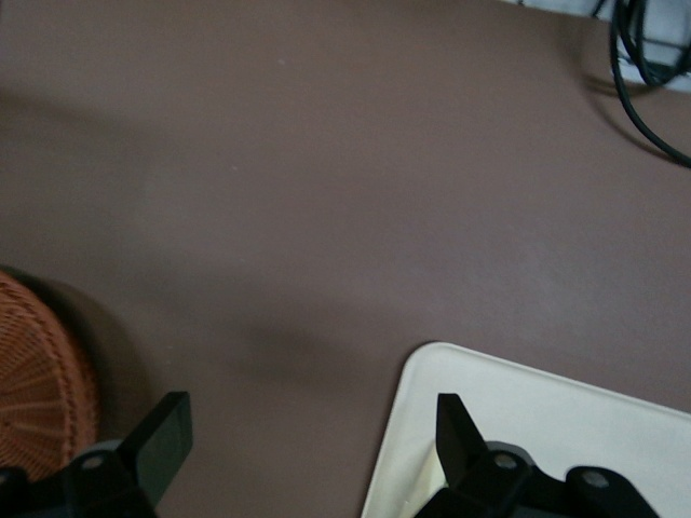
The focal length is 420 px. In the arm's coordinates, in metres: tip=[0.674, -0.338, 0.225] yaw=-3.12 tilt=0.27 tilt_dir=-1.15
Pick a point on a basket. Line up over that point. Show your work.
Basket: pixel (49, 394)
Where the gripper would land: (360, 341)
Offset right in the image ≈ -0.293 m
Offset up in the image ≈ -0.049 m
Image right, in the arm's axes = (cos(yaw), sin(yaw)) = (cos(-3.12), sin(-3.12)) = (-1.000, -0.022)
Image up, in the arm's axes = (-sin(yaw), cos(yaw)) = (0.022, -1.000)
Move = offset right * image right + offset up * image up = -0.293 * (-1.000, -0.022) + (-0.049) * (0.022, -1.000) = (0.292, 0.055) m
New position = tip + move = (0.674, -0.338) + (0.292, 0.055) = (0.966, -0.283) m
Distance to move = sqrt(0.292^2 + 0.055^2) = 0.297 m
Already lined up (within 0.02 m)? 0.297 >= 0.02, so no
